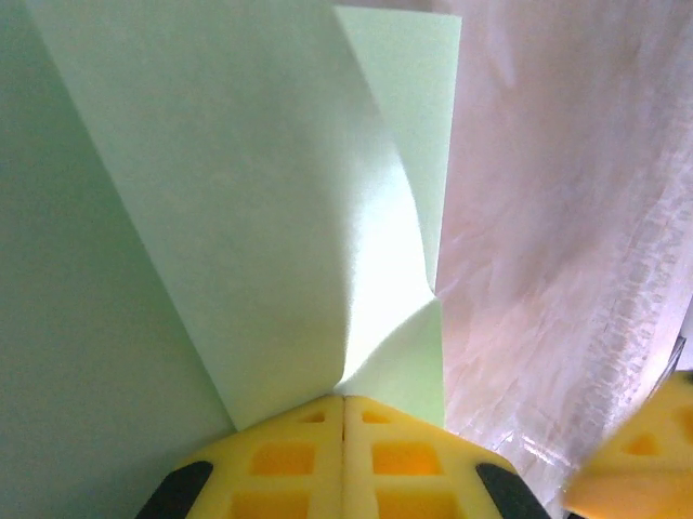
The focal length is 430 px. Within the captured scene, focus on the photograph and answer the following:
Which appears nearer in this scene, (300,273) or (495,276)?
(300,273)

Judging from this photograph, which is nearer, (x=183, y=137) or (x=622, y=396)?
(x=183, y=137)

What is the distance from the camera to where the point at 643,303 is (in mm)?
298

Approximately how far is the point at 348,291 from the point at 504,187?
5.8 centimetres

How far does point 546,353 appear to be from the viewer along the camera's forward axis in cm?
18.3

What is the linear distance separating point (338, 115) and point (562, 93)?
85 mm

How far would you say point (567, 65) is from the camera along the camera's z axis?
0.118 metres

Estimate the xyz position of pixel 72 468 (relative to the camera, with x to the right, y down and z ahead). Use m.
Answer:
(-0.037, 0.028, 0.058)

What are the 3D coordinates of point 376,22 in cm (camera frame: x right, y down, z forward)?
(0.6, -4.0, 6.9)

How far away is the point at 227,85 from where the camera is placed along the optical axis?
5.6cm

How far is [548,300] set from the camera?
0.538 ft

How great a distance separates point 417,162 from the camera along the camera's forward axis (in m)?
0.087

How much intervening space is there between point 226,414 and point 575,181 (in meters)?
0.136

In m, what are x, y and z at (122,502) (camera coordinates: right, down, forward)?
(-0.033, 0.037, 0.065)

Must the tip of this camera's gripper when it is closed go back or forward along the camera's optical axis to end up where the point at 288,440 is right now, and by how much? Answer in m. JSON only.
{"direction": "back", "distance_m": 0.023}

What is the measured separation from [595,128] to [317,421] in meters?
0.135

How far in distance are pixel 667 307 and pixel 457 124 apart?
0.400 meters

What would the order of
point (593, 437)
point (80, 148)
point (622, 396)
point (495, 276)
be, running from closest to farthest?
point (80, 148), point (495, 276), point (593, 437), point (622, 396)

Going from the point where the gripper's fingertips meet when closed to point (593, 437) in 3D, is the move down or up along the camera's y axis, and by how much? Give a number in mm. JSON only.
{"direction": "down", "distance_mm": 99}

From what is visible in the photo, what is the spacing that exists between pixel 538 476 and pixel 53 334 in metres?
0.268

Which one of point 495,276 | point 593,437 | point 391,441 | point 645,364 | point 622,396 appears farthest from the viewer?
point 645,364

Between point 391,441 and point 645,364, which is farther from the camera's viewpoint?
point 645,364

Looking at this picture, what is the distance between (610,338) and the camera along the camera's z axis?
260 mm

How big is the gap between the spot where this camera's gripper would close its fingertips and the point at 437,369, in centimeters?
3.7

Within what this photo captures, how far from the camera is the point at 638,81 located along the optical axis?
158 mm

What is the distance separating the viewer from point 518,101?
0.106 m

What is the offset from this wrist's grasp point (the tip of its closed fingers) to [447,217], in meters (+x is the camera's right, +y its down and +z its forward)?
(0.025, -0.045, 0.007)
